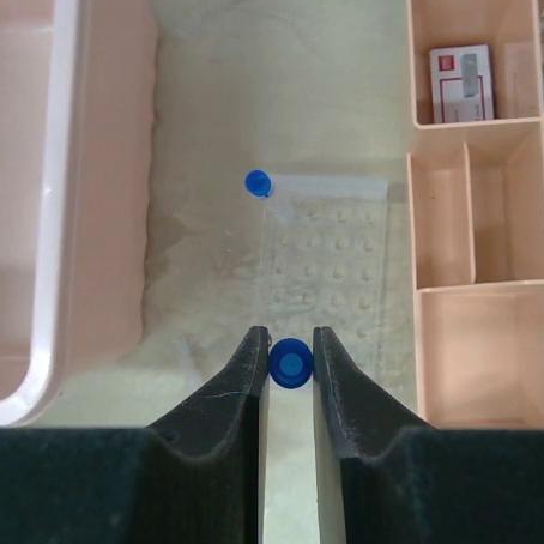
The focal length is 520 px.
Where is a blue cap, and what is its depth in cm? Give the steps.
Pixel: (289, 362)
Endpoints: (291, 338), (291, 388)
Apparent size = 388 − 338 = 50 px
Physical size ≈ 1.3 cm
Depth = focal length × physical size / apparent size = 520 × 1.3 / 50 = 13.5 cm
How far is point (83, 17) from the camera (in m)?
0.232
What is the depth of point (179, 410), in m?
0.088
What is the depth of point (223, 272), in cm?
36.1
